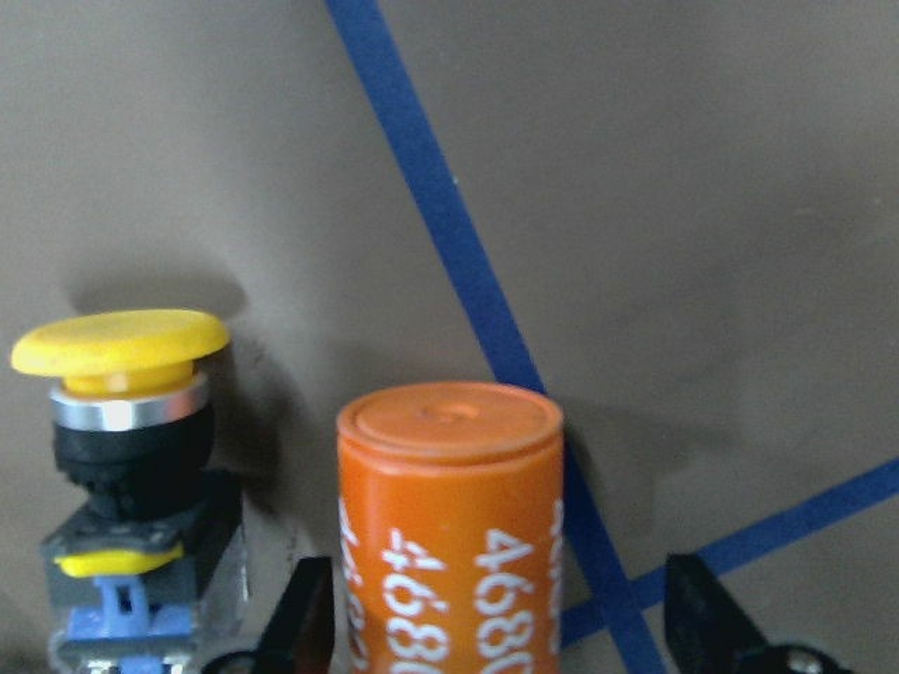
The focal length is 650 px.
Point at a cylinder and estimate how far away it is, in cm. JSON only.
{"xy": [451, 464], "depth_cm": 11.8}
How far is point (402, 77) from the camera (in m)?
0.14
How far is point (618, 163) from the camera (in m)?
0.15
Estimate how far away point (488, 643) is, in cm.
12.6
